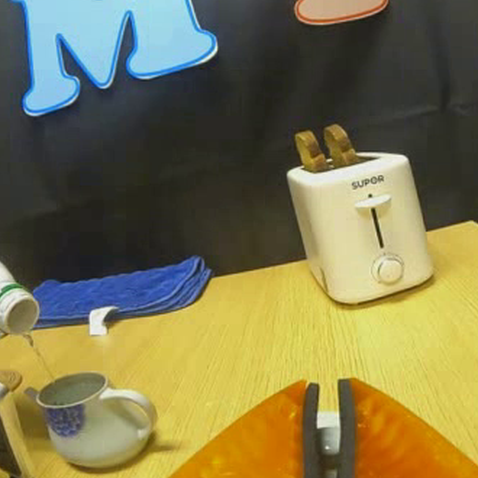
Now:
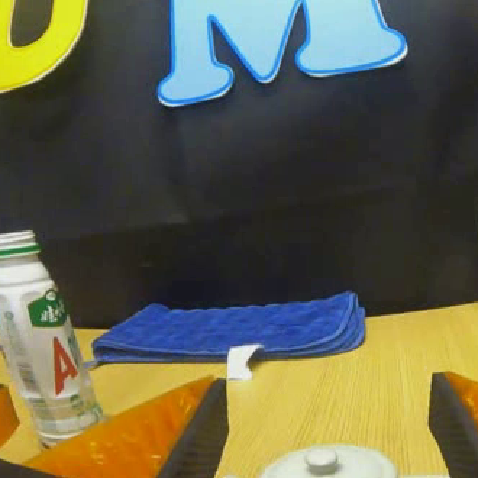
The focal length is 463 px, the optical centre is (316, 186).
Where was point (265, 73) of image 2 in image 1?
[103, 80]
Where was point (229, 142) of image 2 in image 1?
[83, 141]
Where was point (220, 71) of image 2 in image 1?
[69, 82]
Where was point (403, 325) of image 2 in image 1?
[235, 283]
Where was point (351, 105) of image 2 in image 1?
[176, 99]
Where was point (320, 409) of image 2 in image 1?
[137, 359]
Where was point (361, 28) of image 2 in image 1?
[178, 32]
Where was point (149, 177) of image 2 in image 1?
[26, 177]
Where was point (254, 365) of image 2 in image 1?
[109, 324]
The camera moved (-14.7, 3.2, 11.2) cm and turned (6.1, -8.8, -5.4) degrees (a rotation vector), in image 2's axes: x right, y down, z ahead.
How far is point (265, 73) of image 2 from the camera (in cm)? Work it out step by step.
Same point in image 1: (103, 80)
Lens distortion: too large to triangulate
Depth ≈ 62.1 cm
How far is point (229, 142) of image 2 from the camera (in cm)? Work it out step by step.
Same point in image 1: (83, 141)
Lens distortion: too large to triangulate
Depth ≈ 62.8 cm
